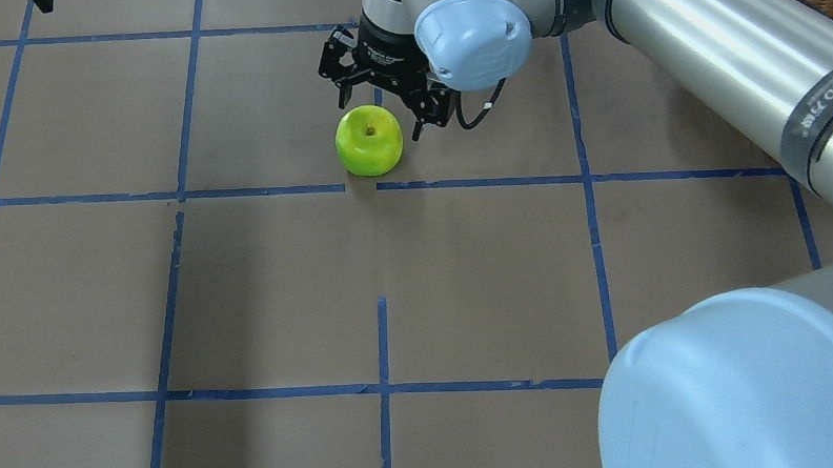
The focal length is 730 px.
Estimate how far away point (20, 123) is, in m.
0.95
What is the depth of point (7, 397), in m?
0.80
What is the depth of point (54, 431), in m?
0.78
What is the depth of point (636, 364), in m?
0.26
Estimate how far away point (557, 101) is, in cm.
92.0
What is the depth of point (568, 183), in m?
0.87
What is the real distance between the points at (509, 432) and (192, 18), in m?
0.67
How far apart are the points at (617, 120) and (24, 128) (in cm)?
75.1
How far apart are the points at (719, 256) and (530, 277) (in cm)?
21.4
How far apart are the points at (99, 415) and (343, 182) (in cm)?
37.8
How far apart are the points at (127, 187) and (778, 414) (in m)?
0.81
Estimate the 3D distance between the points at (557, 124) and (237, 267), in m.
0.43
